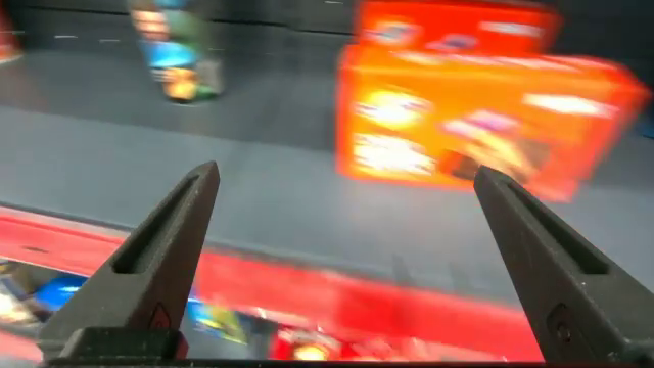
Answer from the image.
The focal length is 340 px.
Operator: Give me the range from the camera to the orange box at (480,112).
Options: 38.4 cm | 61.3 cm | 24.1 cm
Robot: 24.1 cm
Operator: Give me the range from the camera to the spot at pixel (608,54).
Options: 38.0 cm | 25.1 cm | 16.6 cm
Robot: 38.0 cm
Operator: Give me the range from the camera to the spot at pixel (130,67).
Options: 161.8 cm | 46.0 cm | 86.2 cm
Robot: 46.0 cm
Operator: Give me the range from the camera to the spot at pixel (82,312).
Options: 6.5 cm | 4.2 cm
Robot: 6.5 cm
Operator: Give me the range from the camera to the spot at pixel (95,192).
Options: 28.6 cm | 62.7 cm
Robot: 28.6 cm
Operator: Give me the range from the camera to the spot at pixel (203,76).
Options: 20.8 cm | 62.3 cm | 36.0 cm | 107.6 cm
Robot: 36.0 cm
Operator: Along the viewing direction, how far away is the spot at pixel (167,105)?
Options: 38.9 cm | 70.9 cm | 129.3 cm | 235.9 cm
Robot: 38.9 cm
